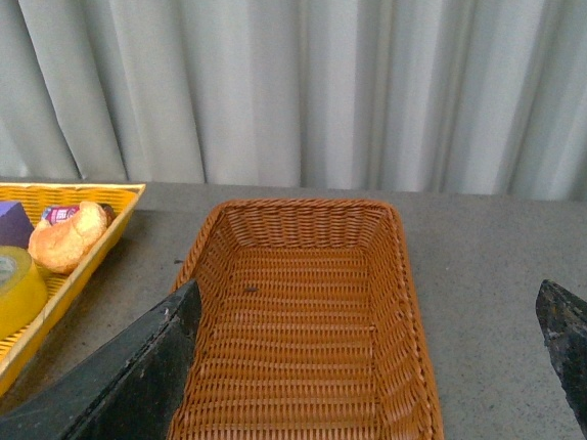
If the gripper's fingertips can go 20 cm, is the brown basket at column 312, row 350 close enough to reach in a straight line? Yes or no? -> no
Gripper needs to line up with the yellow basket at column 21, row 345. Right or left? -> left
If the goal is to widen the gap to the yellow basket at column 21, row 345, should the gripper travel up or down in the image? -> up
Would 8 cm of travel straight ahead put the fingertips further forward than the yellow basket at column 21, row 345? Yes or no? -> no
